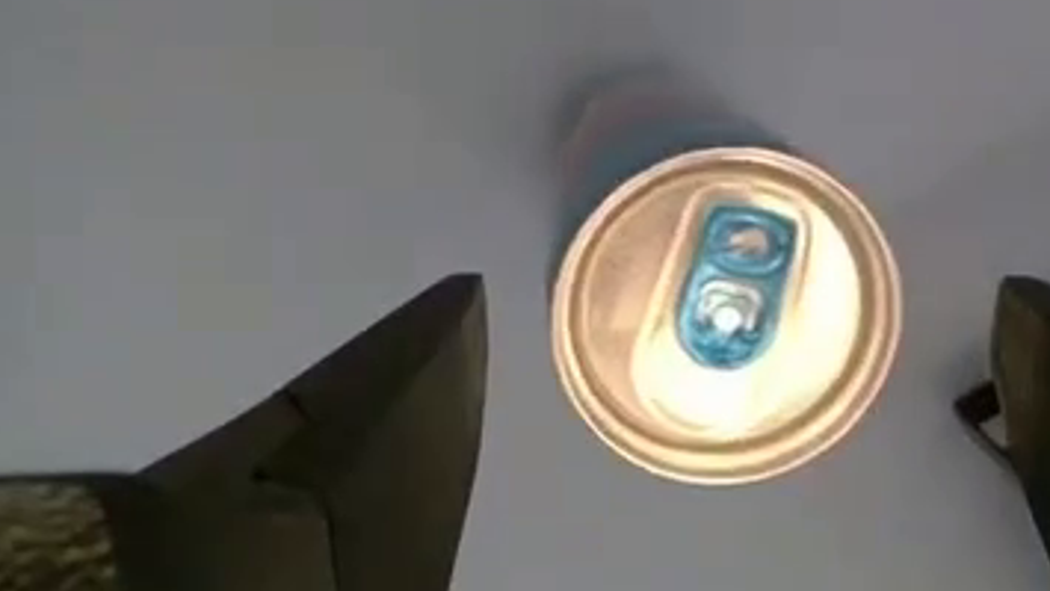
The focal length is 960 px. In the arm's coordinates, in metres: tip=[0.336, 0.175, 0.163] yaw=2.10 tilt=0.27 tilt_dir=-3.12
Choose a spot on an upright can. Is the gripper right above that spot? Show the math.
Upright can: at (723, 317)
Where the gripper would land: (703, 261)
Offset right in the picture ≈ 0.004 m
Offset up in the picture ≈ -0.008 m
Picture right, in the arm's axes = (cos(yaw), sin(yaw)) = (cos(2.10), sin(2.10)) = (-0.505, 0.863)
Picture up, in the arm's axes = (-sin(yaw), cos(yaw)) = (-0.863, -0.505)
Move = offset right × picture right + offset up × picture up = 0.004 × (-0.505, 0.863) + (-0.008) × (-0.863, -0.505) = (0.005, 0.007) m
Target = tip + move = (0.336, 0.175) + (0.005, 0.007) = (0.341, 0.182) m
Distance to move = √(0.005² + 0.007²) = 0.009 m
Lined up (within 0.02 m)? 0.009 < 0.02, so yes
